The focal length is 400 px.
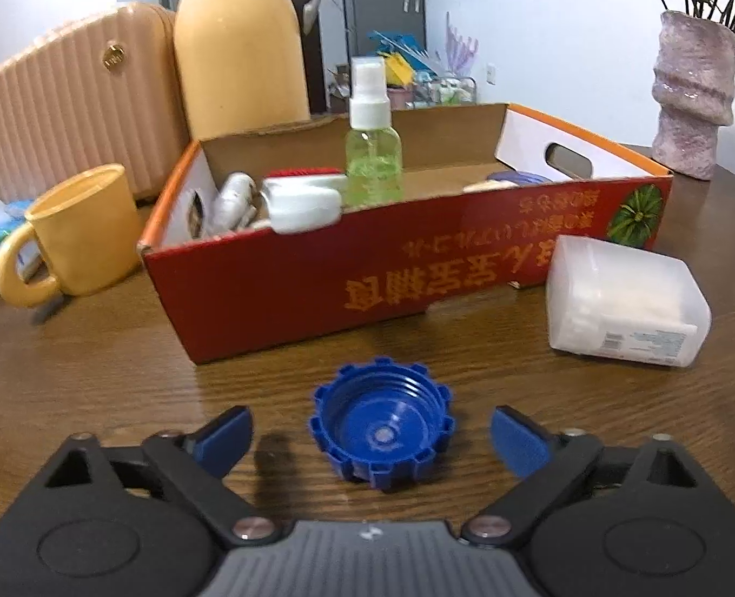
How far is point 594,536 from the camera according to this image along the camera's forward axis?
0.050 meters

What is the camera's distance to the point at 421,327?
0.214 metres

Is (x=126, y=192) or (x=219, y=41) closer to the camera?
(x=126, y=192)

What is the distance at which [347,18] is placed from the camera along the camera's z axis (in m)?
2.353

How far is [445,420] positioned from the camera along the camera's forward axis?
142 mm

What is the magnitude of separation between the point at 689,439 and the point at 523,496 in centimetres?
14.2

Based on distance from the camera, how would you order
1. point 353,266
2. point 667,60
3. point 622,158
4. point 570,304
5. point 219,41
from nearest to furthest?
point 570,304 → point 353,266 → point 622,158 → point 219,41 → point 667,60

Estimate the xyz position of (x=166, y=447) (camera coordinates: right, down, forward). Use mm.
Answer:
(-48, 35, 83)

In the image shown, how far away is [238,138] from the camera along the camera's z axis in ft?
1.126

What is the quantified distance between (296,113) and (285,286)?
0.973ft

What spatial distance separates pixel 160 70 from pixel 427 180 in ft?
0.995

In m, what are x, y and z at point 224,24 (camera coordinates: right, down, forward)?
(-0.140, -0.269, 0.311)

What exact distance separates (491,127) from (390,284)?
296 mm

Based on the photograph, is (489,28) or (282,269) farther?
(489,28)

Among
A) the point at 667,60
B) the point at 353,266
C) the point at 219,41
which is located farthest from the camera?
the point at 667,60

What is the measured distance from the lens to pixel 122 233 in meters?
0.275

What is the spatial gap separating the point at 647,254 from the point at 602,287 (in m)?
0.058

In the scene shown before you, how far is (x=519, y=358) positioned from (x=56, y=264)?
1.085 feet

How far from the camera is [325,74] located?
13.117 feet

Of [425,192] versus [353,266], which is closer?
[353,266]

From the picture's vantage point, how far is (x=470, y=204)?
7.22 inches

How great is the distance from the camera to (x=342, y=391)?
15.6 cm

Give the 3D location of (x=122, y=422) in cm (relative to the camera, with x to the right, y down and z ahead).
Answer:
(-12.5, 6.2, 17.1)
